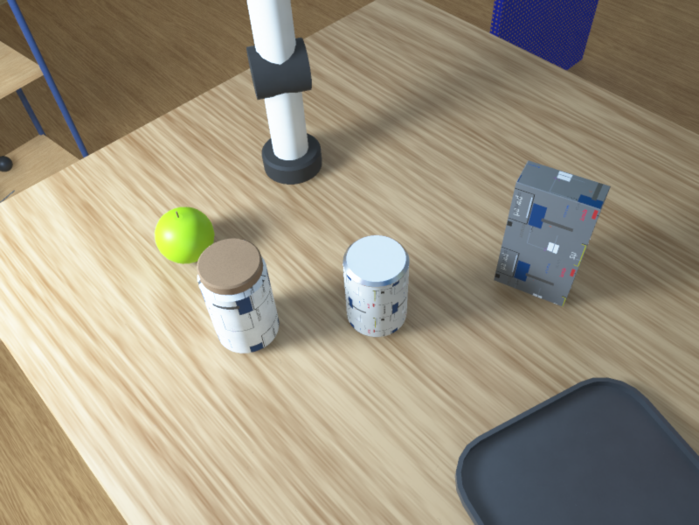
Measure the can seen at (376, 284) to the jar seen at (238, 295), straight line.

About 5.8 inches.

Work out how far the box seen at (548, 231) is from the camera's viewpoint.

About 27.9 inches.

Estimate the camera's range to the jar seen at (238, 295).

About 26.6 inches.

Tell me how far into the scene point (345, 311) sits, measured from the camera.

About 31.4 inches.

